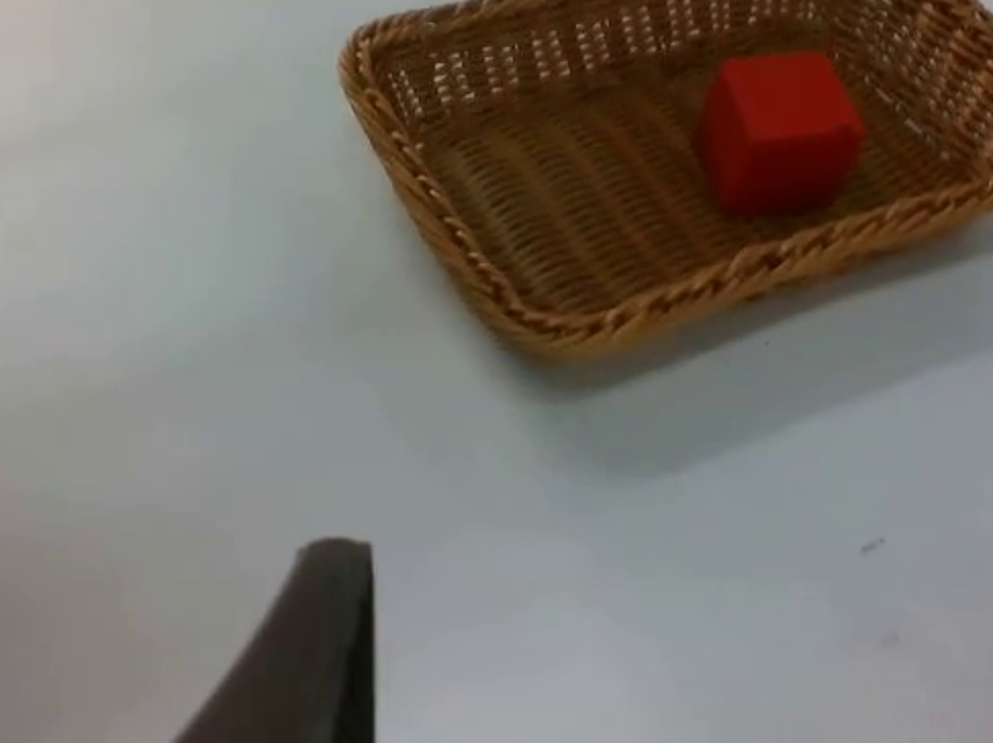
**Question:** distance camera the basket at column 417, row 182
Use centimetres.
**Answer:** 49.6 cm.

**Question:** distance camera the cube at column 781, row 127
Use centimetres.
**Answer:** 51.6 cm.

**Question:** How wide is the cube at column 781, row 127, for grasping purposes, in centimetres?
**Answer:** 7.6 cm.

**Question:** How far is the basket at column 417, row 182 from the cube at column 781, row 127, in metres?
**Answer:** 0.154 m.

